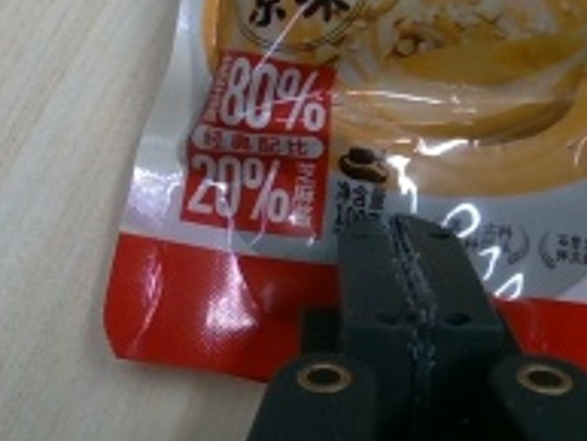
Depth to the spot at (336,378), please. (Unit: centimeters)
Approximately 6.6 centimeters.
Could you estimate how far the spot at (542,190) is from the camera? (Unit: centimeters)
Approximately 9.6 centimeters.
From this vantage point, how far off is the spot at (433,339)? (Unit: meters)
Approximately 0.072 meters.
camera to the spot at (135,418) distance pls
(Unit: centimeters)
Approximately 10.4 centimeters.
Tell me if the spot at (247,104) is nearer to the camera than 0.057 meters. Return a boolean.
False
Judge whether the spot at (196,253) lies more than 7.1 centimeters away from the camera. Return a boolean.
True
